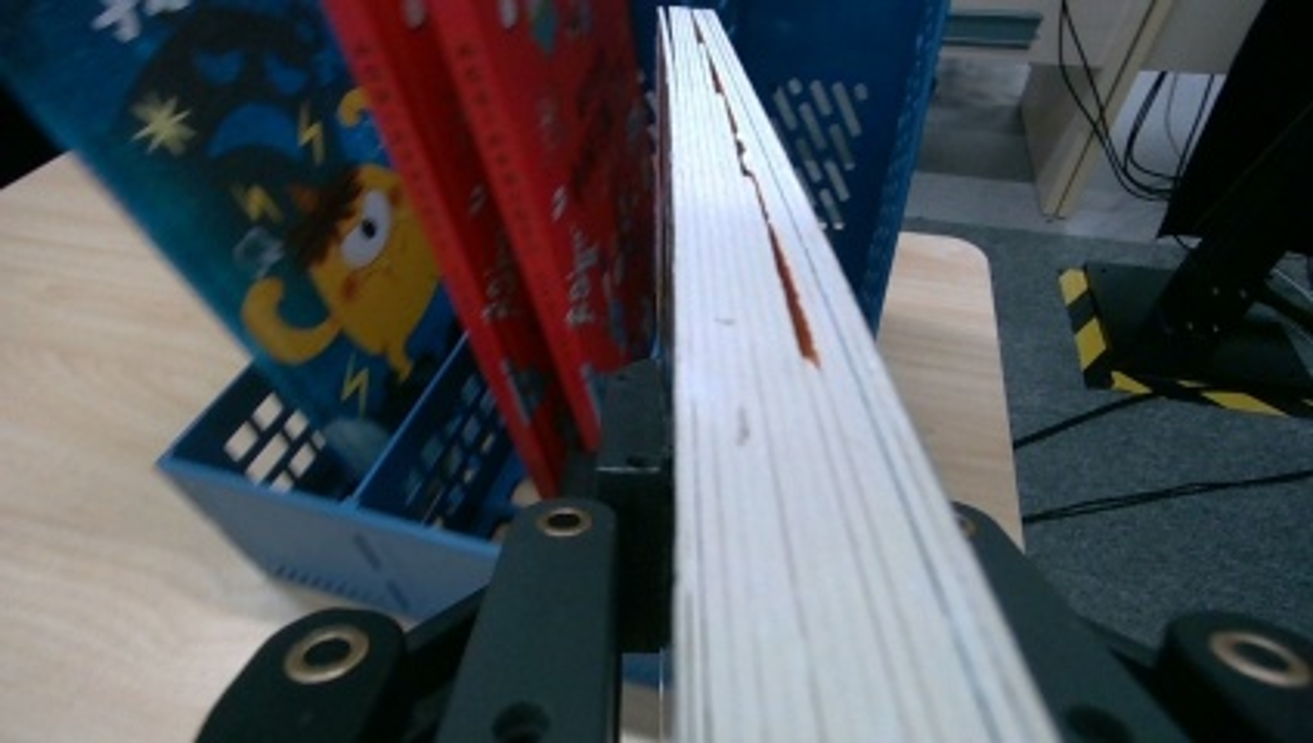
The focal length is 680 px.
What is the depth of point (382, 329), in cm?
29.1
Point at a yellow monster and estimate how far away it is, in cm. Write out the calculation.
Location: (357, 243)
Opposite edges: (323, 348), (379, 167)
Span in pixels = √((379 - 323)² + (348 - 167)²) = 189 px
Actual span ≈ 8.0 cm
Distance from the camera = focal length × actual span / span in pixels = 680 × 8.0 / 189 = 28.8 cm
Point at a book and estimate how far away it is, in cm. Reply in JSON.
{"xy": [388, 44], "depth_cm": 16.9}
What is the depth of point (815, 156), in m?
0.36
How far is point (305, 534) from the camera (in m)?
0.25
